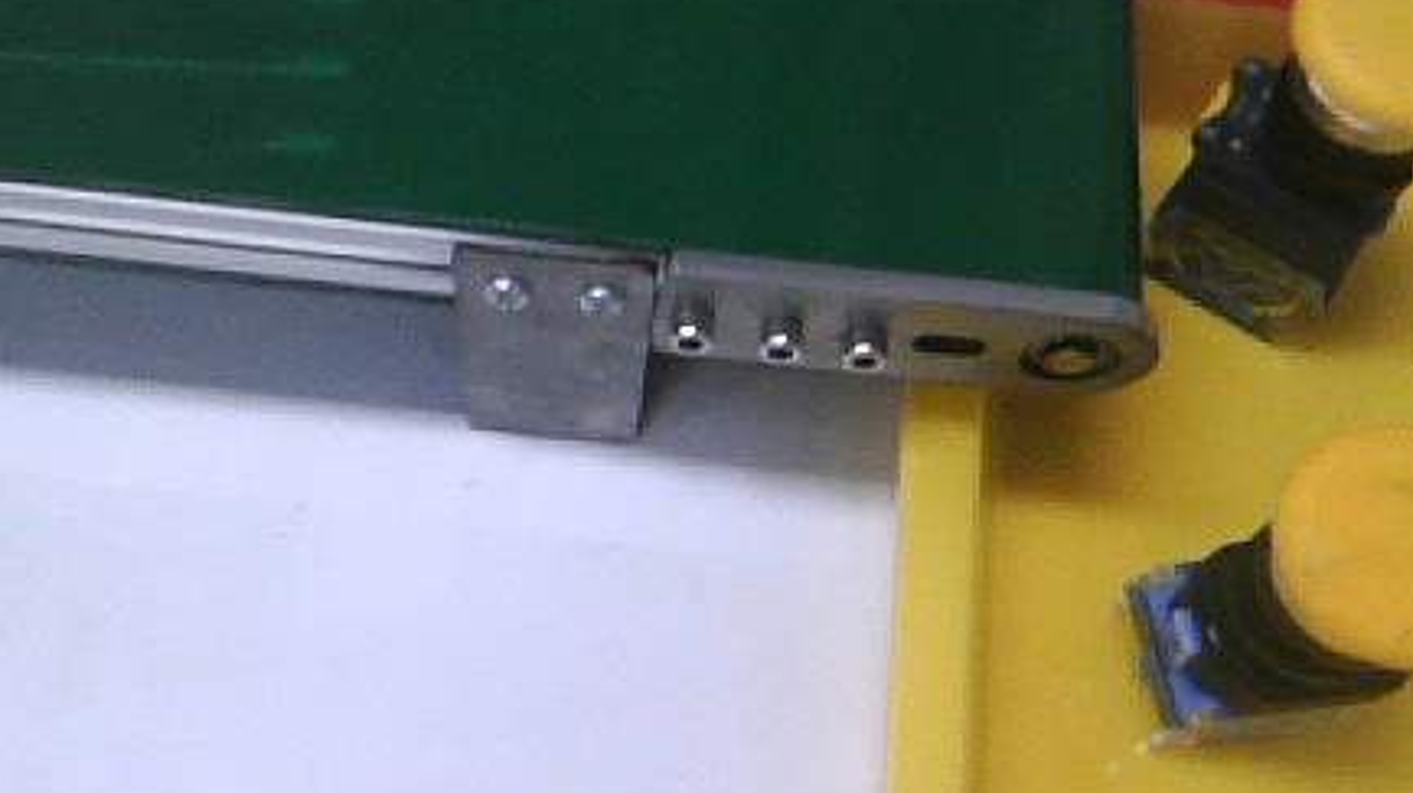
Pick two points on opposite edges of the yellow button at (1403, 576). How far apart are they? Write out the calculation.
True size ≈ 3.7 cm
Opposite edges: (1403, 429), (1403, 670)
Size in the image = 670 - 429 = 241 px
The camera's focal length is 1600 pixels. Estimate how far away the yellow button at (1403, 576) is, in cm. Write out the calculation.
Depth = focal length × true size / size in the image = 1600 × 3.7 / 241 = 24.6 cm
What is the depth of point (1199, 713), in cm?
28.1
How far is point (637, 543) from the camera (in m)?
0.314
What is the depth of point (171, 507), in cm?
31.4
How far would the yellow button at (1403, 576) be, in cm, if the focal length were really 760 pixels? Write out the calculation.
Depth = focal length × true size / size in the image = 760 × 3.7 / 241 = 11.7 cm
